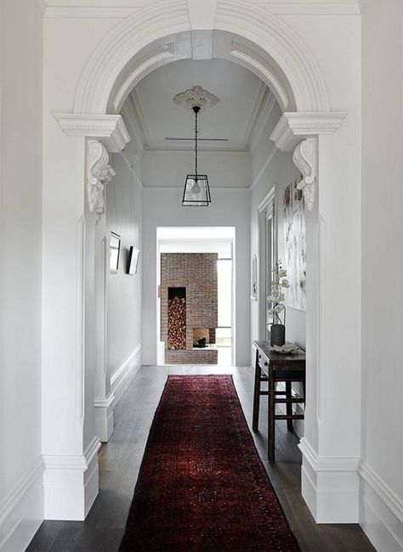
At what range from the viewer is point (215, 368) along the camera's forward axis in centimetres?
753

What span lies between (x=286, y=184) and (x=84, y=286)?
2791mm

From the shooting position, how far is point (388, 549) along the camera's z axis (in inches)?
85.7

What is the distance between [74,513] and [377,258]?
2.02m

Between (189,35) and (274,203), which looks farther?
(274,203)

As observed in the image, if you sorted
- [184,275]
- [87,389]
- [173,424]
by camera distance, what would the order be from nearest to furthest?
[87,389], [173,424], [184,275]

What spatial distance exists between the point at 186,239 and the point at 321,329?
10.6m

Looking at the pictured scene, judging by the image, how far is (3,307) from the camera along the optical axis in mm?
2111

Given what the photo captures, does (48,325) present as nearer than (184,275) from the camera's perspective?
Yes

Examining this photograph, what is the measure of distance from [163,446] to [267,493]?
1113 millimetres

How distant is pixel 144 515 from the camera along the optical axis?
8.75ft

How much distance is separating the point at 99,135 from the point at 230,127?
4.57m

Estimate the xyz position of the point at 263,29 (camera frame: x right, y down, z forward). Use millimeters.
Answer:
(341, -1348, 2695)

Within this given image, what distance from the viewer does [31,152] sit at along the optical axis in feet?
8.08

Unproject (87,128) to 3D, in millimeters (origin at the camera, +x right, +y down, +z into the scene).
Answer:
(-606, -781, 2615)

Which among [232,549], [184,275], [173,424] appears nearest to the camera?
[232,549]

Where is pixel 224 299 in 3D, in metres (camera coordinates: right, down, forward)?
(0.65, 0.65, 13.64)

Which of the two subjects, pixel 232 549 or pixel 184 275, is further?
pixel 184 275

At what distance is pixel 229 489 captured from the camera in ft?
9.90

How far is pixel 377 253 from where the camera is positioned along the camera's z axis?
2408mm

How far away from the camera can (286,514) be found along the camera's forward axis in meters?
2.68

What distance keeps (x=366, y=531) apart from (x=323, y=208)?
5.41ft

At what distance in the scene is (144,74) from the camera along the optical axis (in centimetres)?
305
